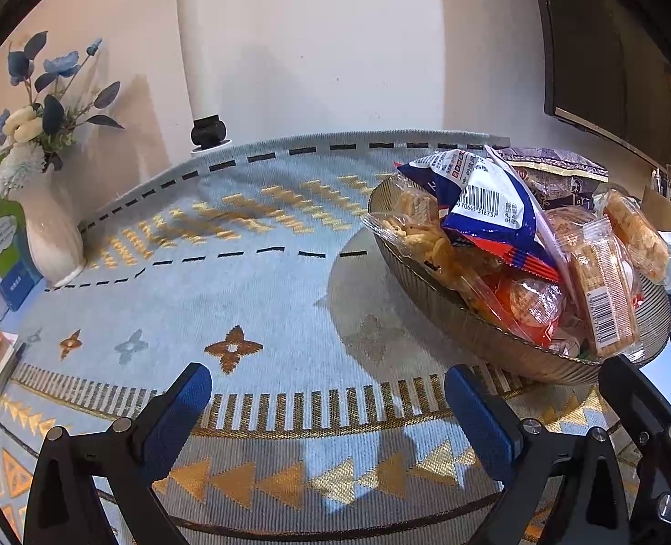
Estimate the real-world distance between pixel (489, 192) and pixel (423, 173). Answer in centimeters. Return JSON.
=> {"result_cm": 5.3}
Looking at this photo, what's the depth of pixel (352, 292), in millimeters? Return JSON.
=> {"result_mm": 207}
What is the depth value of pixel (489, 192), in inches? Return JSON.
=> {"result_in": 4.1}
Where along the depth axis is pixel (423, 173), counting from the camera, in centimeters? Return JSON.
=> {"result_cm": 14.9}
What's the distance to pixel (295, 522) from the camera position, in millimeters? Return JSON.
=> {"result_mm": 86}
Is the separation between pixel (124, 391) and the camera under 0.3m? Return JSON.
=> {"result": true}
